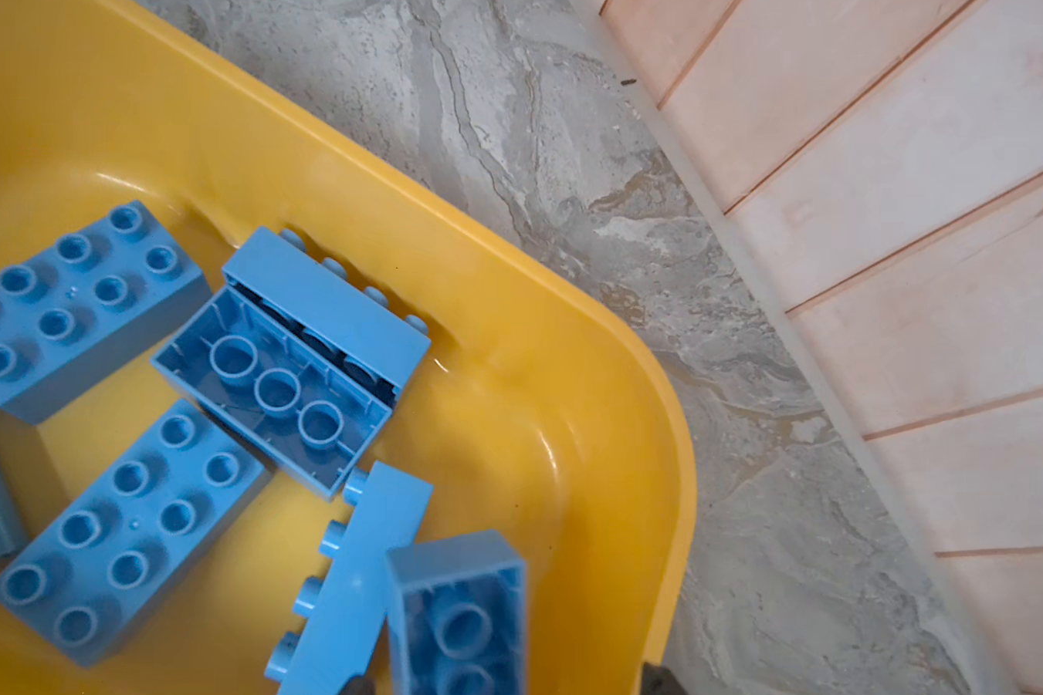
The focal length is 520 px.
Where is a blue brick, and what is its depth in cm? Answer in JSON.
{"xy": [99, 567], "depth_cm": 13.7}
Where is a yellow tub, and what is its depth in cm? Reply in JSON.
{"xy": [2, 104], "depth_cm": 14.8}
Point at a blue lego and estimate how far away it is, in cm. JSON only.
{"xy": [74, 310], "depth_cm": 15.0}
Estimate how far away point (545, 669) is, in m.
0.16
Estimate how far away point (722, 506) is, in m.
0.23
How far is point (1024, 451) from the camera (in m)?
0.23
